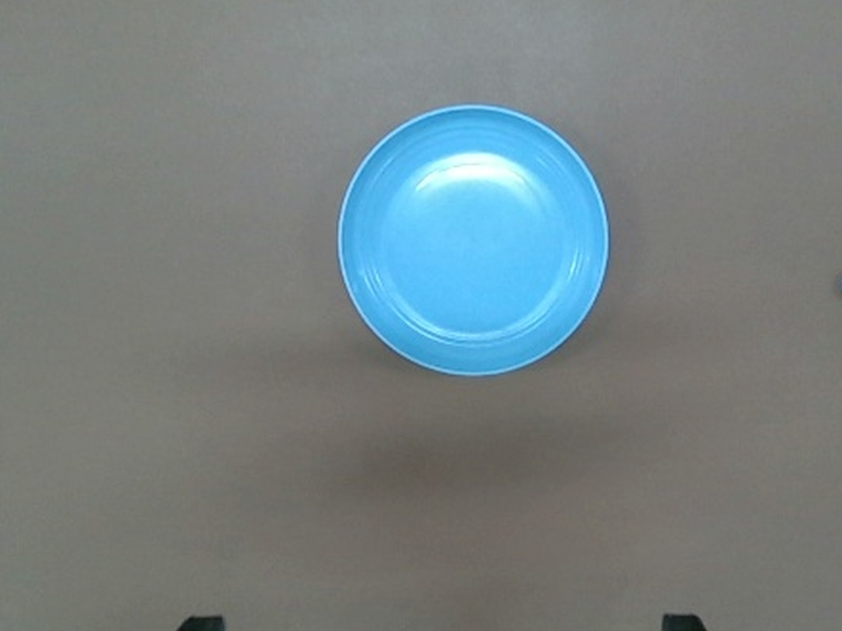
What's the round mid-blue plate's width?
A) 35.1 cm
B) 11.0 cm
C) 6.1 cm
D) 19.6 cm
D) 19.6 cm
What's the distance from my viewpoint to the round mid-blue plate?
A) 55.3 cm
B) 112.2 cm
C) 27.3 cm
A) 55.3 cm
